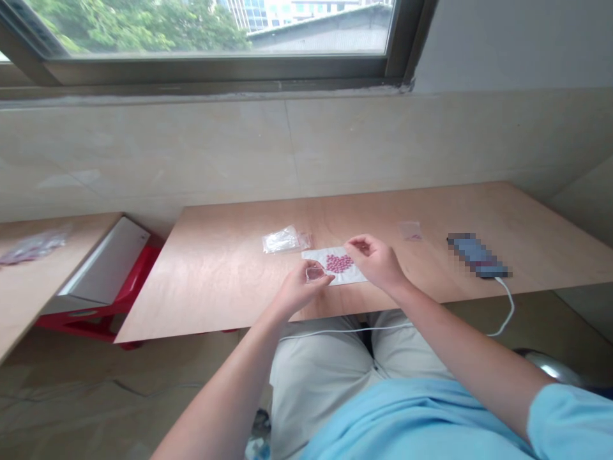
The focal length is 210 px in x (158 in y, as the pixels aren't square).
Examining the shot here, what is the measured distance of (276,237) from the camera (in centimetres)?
58.9

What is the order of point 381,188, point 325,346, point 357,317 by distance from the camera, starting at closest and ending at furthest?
point 325,346 → point 357,317 → point 381,188

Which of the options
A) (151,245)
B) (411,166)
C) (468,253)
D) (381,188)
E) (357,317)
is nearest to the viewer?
(468,253)

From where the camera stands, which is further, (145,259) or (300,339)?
(145,259)

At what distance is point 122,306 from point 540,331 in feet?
5.266

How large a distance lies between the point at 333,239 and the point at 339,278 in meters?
0.157

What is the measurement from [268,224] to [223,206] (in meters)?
0.200

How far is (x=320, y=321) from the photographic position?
472mm

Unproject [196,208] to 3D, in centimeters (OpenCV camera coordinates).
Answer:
(-36.7, -9.6, 74.5)

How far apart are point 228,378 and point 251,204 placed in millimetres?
601

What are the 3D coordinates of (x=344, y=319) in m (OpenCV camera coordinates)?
(0.099, 0.302, 0.516)

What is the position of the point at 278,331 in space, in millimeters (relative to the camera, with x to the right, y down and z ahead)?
(-43, 213, 332)

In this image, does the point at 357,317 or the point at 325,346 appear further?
the point at 357,317

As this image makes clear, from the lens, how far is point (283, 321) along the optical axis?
0.340 metres

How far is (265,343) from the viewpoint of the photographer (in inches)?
12.28

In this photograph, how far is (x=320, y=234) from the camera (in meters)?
0.609

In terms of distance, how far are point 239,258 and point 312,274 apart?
0.226 m

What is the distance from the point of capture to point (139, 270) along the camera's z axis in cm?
74.5

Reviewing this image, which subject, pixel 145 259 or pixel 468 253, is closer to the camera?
pixel 468 253

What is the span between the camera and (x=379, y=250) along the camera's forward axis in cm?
33.2

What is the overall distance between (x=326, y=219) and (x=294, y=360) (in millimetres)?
467

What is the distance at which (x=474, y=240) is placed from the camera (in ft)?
1.783

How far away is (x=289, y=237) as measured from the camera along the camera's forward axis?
579mm
